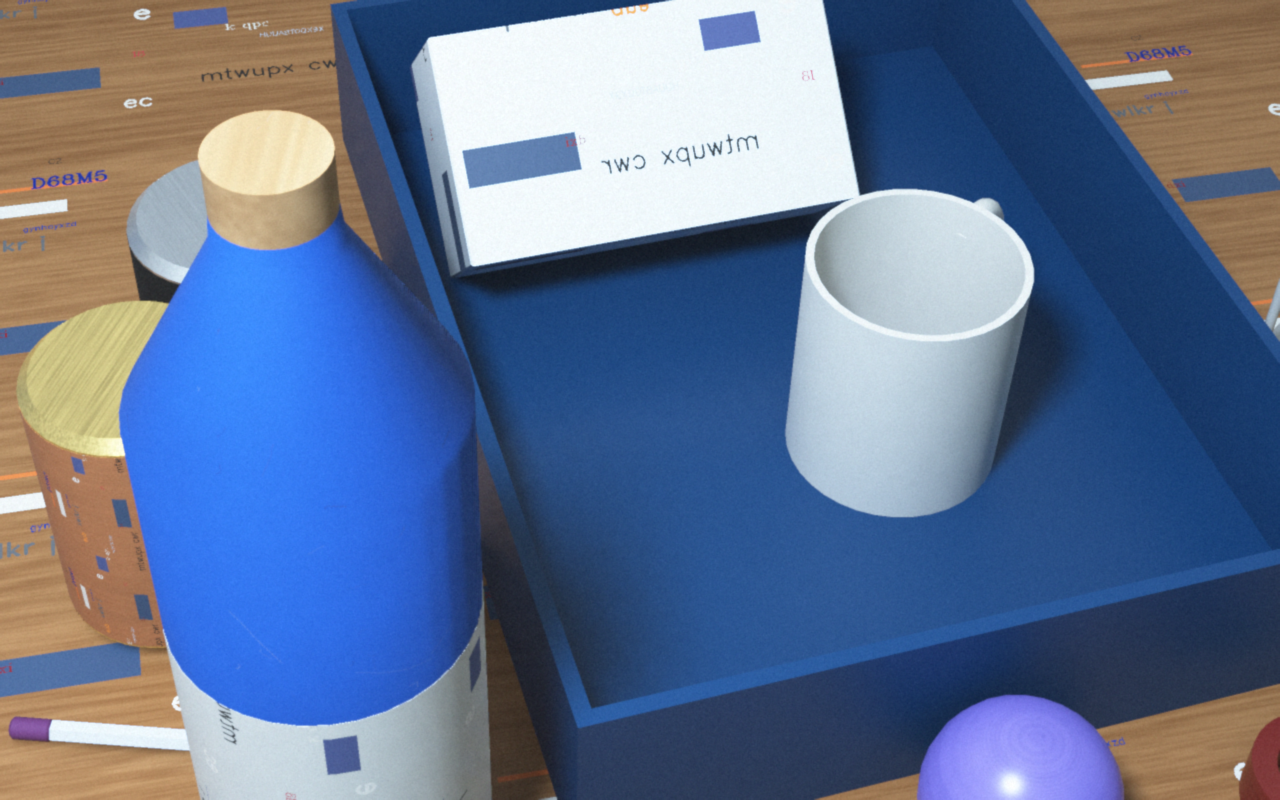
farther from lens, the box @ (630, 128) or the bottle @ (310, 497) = box
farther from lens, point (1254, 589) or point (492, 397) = point (492, 397)
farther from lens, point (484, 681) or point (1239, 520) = point (1239, 520)
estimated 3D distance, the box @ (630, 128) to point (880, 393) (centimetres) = 16.8
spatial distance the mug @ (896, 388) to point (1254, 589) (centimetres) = 14.3
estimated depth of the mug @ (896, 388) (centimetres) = 74.7
